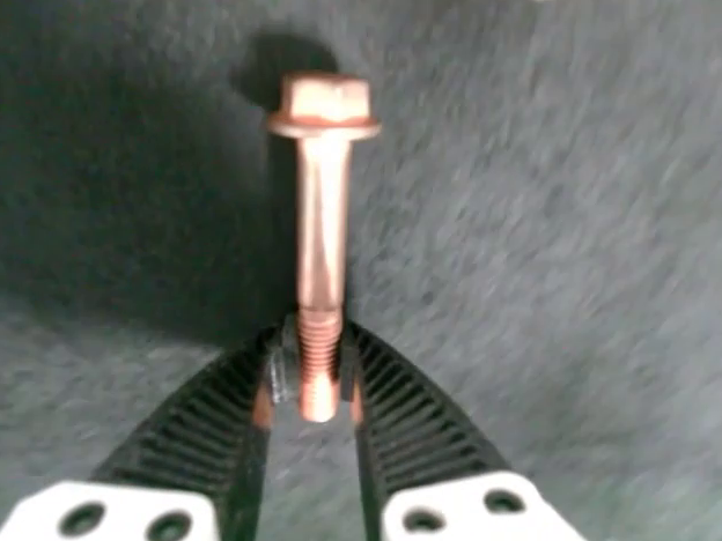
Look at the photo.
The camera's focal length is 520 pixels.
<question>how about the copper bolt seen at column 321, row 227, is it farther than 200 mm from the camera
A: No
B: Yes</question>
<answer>A: No</answer>
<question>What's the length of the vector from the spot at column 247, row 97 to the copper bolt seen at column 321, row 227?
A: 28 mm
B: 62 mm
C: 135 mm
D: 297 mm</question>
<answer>A: 28 mm</answer>
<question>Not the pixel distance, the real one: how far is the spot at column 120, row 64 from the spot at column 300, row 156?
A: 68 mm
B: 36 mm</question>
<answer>B: 36 mm</answer>
